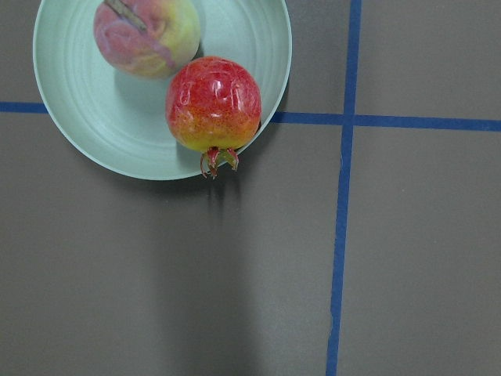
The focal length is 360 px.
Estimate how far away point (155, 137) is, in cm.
34.2
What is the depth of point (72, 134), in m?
0.326
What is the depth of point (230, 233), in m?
0.349
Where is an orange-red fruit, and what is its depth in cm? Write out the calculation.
Position in the image: (214, 103)
Edge pixels: (184, 68), (243, 146)
Apparent size = sqrt((243 - 184)^2 + (146 - 68)^2) = 98 px
Physical size ≈ 7.6 cm
Distance from the camera = focal length * physical size / apparent size = 360 * 7.6 / 98 = 27.9 cm
